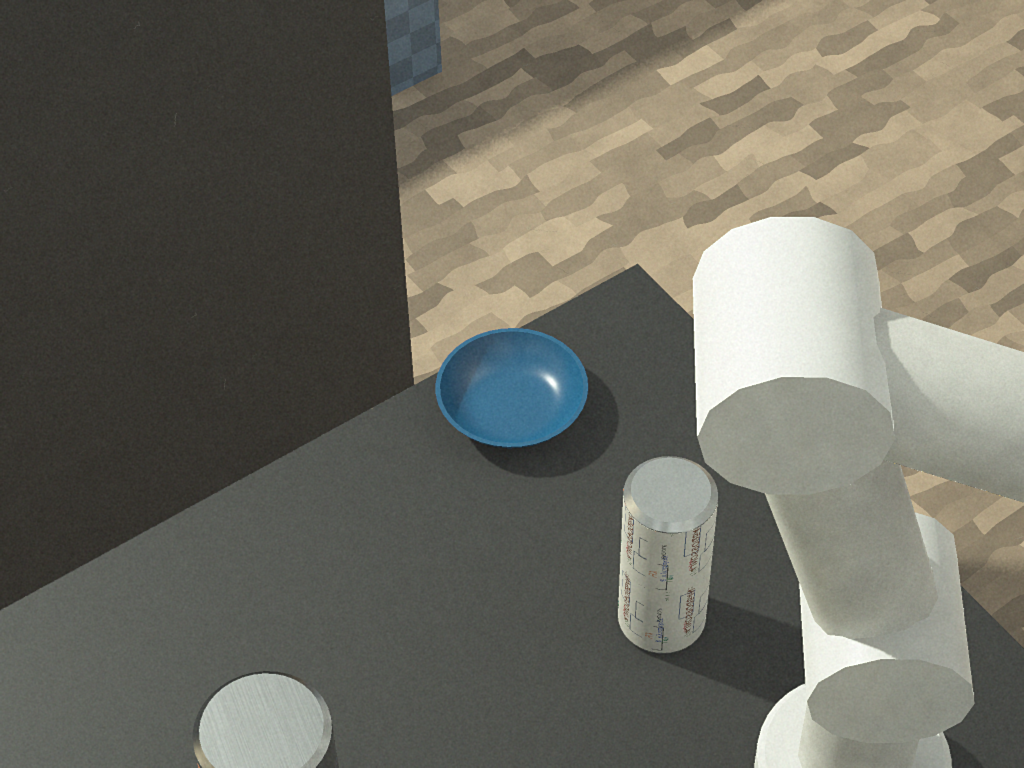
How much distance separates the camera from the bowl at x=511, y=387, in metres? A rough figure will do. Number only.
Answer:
1.4
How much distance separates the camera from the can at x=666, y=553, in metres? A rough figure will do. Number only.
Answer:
1.2
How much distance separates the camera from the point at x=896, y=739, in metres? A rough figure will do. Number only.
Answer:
1.1
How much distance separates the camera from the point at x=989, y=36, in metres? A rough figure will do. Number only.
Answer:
2.8
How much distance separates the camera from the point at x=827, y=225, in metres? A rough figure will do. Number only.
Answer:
0.9
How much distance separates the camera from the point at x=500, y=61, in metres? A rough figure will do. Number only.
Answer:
2.7
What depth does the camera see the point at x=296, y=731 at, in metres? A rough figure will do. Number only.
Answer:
1.1
